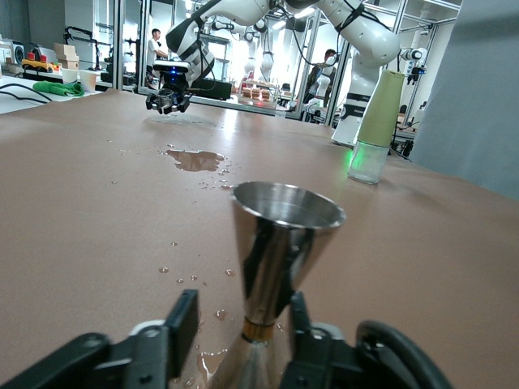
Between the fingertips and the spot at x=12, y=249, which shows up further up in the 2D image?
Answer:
the spot at x=12, y=249
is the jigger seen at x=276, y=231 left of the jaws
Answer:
no
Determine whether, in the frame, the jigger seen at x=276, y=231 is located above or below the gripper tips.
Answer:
above
